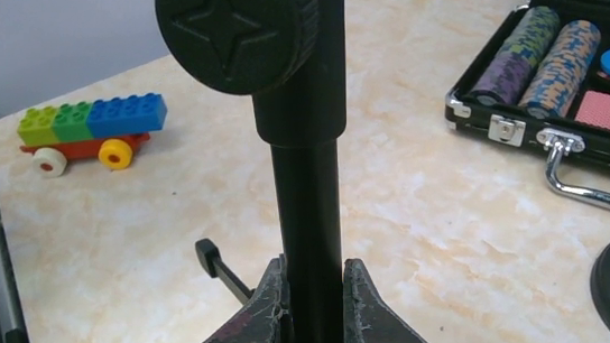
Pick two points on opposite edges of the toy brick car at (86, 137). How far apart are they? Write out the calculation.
Real span ≈ 12.9 cm
Endpoints: (22, 146), (161, 128)
Apparent span = √((161 - 22)² + (146 - 128)²) = 140 px
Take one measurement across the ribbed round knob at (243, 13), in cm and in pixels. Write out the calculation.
Real span ≈ 2.6 cm
Endpoints: (156, 13), (317, 13)
Apparent span = 317 - 156 = 161 px
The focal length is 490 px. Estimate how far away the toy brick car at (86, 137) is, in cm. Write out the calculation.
Distance from the camera = focal length × real span / apparent span = 490 × 12.9 / 140 = 45.1 cm
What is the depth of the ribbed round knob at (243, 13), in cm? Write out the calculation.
Distance from the camera = focal length × real span / apparent span = 490 × 2.6 / 161 = 7.9 cm
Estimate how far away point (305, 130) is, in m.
0.093
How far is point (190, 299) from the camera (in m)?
0.345
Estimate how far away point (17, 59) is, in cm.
55.5
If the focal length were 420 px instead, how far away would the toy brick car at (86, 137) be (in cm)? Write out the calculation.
Distance from the camera = focal length × real span / apparent span = 420 × 12.9 / 140 = 38.7 cm
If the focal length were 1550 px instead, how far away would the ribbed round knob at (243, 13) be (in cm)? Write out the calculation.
Distance from the camera = focal length × real span / apparent span = 1550 × 2.6 / 161 = 25.0 cm
